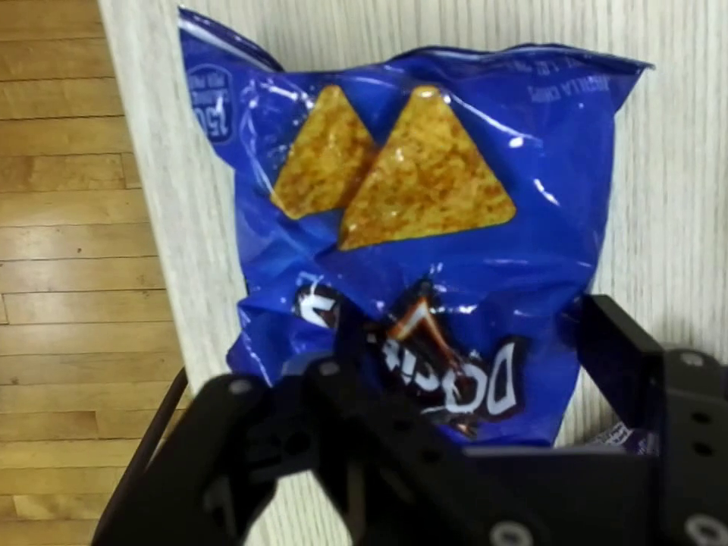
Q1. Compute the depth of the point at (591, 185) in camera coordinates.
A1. Around 13.9 centimeters.

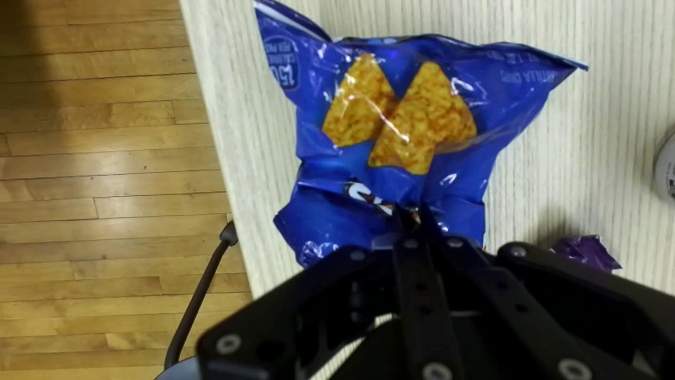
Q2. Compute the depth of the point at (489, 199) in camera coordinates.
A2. Around 21.8 centimeters.

